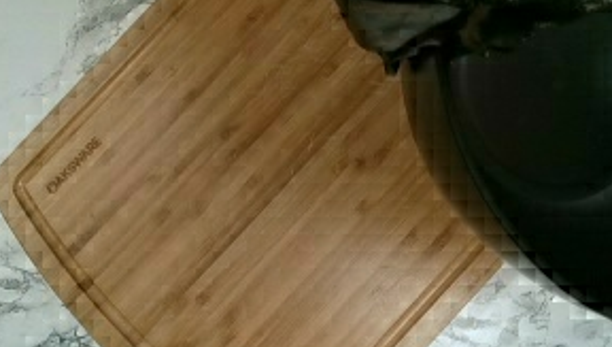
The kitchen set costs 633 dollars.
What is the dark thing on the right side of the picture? A round, black object, possibly a pan
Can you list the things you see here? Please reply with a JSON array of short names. ["wooden cutting board", "round black object", "marble-patterned surface", "dark gripper part"]
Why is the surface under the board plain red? It isn't red; it's white and grey marble-patterned.
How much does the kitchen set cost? 633 dollars
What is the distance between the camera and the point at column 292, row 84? 45.1 centimetres
